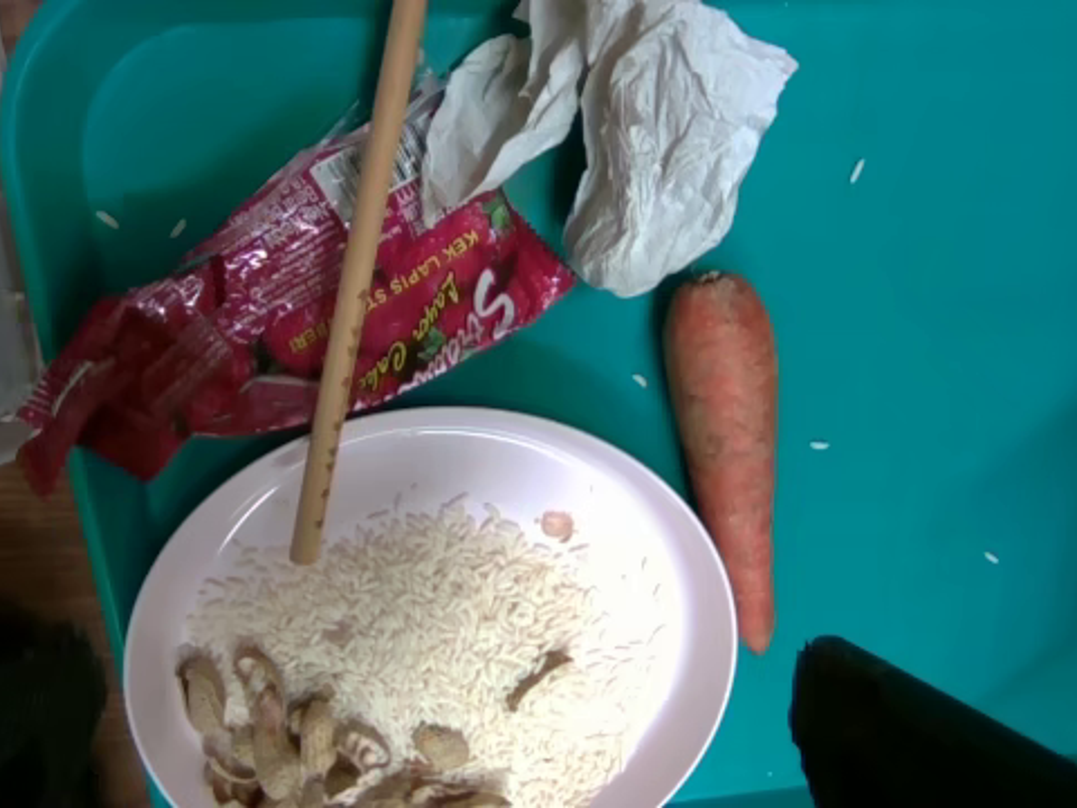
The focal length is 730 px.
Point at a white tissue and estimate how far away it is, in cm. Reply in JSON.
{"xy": [683, 77], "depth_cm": 13.7}
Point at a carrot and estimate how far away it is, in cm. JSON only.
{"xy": [719, 324], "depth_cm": 18.9}
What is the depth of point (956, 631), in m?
0.262
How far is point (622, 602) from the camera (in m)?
0.234
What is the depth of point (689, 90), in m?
0.137
